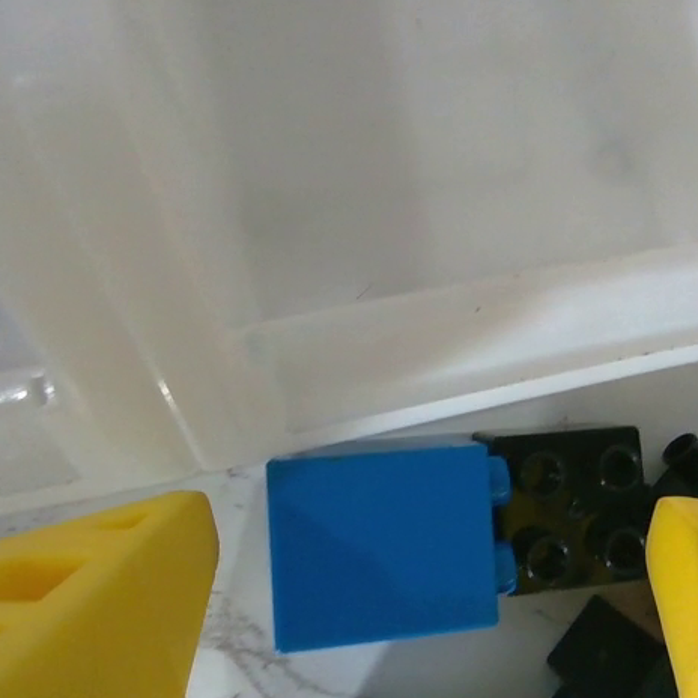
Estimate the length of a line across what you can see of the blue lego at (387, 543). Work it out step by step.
Actual size ~ 3.8 cm
Endpoints: (270, 551), (492, 536)
Apparent size = sqrt((492 - 270)**2 + (551 - 536)**2) = 223 px
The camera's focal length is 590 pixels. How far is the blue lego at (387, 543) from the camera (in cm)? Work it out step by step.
Distance from the camera = focal length * actual size / apparent size = 590 * 3.8 / 223 = 10.1 cm
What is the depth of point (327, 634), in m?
0.10
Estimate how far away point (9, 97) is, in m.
0.12
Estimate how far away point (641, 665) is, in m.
0.11
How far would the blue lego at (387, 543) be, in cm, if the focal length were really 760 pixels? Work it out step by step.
Distance from the camera = focal length * actual size / apparent size = 760 * 3.8 / 223 = 13.0 cm
